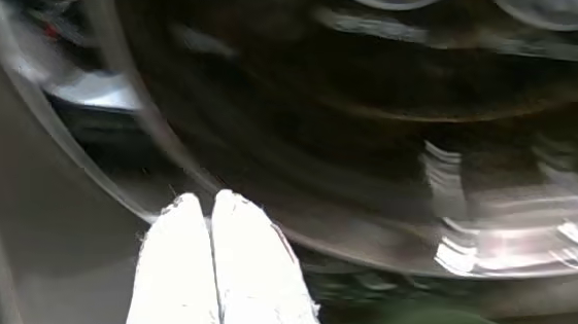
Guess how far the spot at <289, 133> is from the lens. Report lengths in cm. Approximately 38.1 cm.
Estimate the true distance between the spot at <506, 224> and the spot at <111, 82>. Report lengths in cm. roughly 24.0 cm
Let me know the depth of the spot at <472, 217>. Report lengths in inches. That's 16.4 in.
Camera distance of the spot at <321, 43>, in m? It's 0.342 m away.
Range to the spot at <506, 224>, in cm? Maybe 41.8 cm.
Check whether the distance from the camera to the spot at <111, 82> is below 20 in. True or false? true
